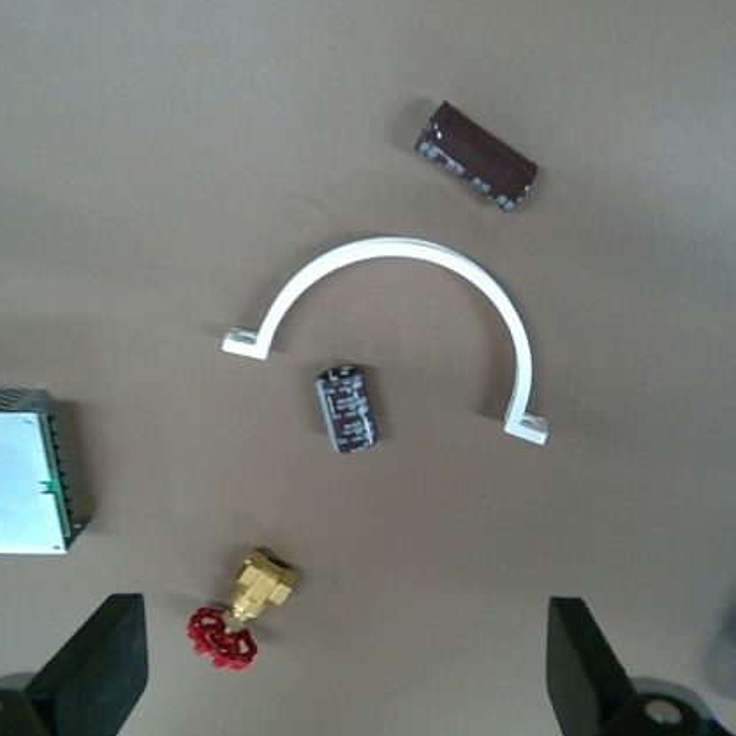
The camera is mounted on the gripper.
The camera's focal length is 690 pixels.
Which side of the white curved strip at <249, 342> would you tap to send it away from the middle of the picture, right or left?
=> Right.
Scanning this photo from top to bottom, which of the white curved strip at <249, 342> or the dark brown electrolytic capacitor at <451, 139> do you reach last?
=> The white curved strip.
To get the dark brown electrolytic capacitor at <451, 139> sliding toward the white curved strip at <249, 342>, which side of it do I hit, right or left, camera view?
=> Right.
